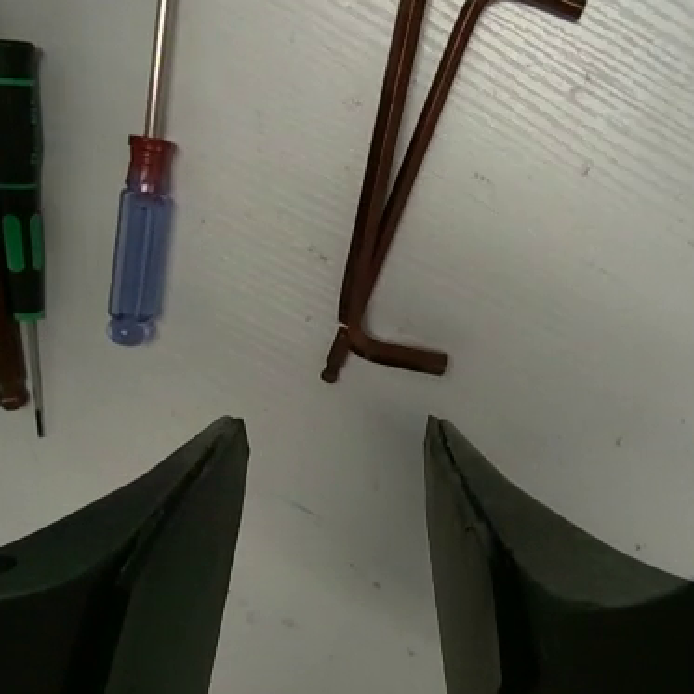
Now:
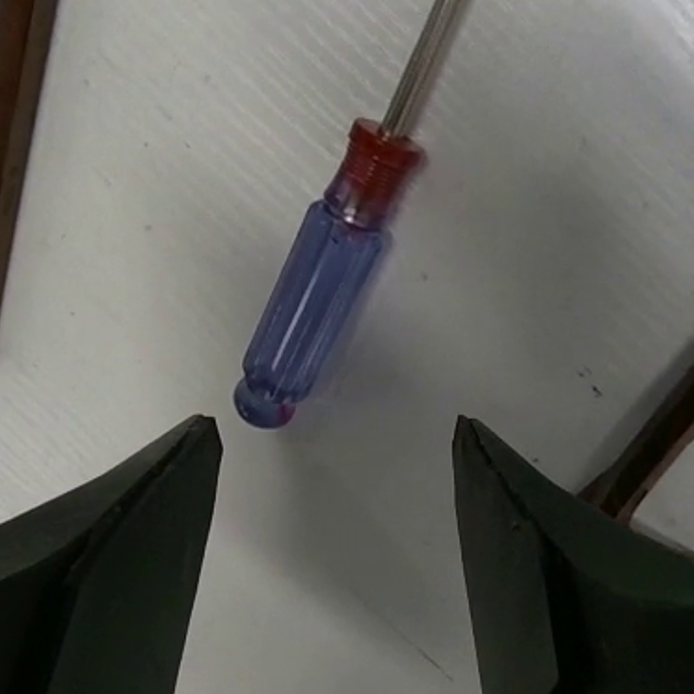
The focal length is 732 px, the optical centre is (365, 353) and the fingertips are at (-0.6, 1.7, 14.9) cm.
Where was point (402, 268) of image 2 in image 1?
[188, 219]
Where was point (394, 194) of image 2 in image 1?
[165, 170]
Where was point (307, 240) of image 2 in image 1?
[126, 216]
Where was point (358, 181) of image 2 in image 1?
[141, 167]
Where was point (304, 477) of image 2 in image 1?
[164, 374]
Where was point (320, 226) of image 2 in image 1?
[130, 203]
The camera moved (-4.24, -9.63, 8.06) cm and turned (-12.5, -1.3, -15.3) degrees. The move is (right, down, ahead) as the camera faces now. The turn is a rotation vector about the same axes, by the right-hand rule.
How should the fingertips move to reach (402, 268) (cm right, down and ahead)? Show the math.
Same point in image 1: (188, 219)
Lens distortion: small
With the camera's turn undone = (188, 219) rotated by (12.5, 1.3, 15.3) degrees = (260, 3)
Shift in y = 3 - 268 = -265 px
Pixels from centre = 3 - 353 = -350 px
Depth = (focal length · move down - pixels from centre · move ahead) / shift = (732 · (-9.63) - (-350) · 8.06) / (-265) = (-7049.16 - (-2821)) / (-265) = -4228.16 / (-265) = 16.0 cm
Right of the camera = (x - centre x) · depth / focal length = (402 - 365) · 16.0 / 732 = 0.8 cm
Down from the camera = (y - centre y) · depth / focal length = (268 - 353) · 16.0 / 732 = -1.9 cm
Offset = (right, down, depth) - fingertips = (0.8, -1.9, 16.0) - (-0.6, 1.7, 14.9) = (1.4, -3.6, 1.1) cm
Between the fingers? no
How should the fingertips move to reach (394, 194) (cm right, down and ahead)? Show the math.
Same point in image 1: (165, 170)
Lens distortion: small
With the camera's turn undone = (165, 170) rotated by (12.5, 1.3, 15.3) degrees = (248, -59)
Shift in y = -59 - 194 = -253 px
Pixels from centre = -59 - 353 = -412 px
Depth = (focal length · move down - pixels from centre · move ahead) / shift = (732 · (-9.63) - (-412) · 8.06) / (-253) = (-7049.16 - (-3320.72)) / (-253) = -3728.44 / (-253) = 14.7 cm
Right of the camera = (x - centre x) · depth / focal length = (394 - 365) · 14.7 / 732 = 0.6 cm
Down from the camera = (y - centre y) · depth / focal length = (194 - 353) · 14.7 / 732 = -3.2 cm
Offset = (right, down, depth) - fingertips = (0.6, -3.2, 14.7) - (-0.6, 1.7, 14.9) = (1.2, -4.9, -0.2) cm
Between the fingers? no
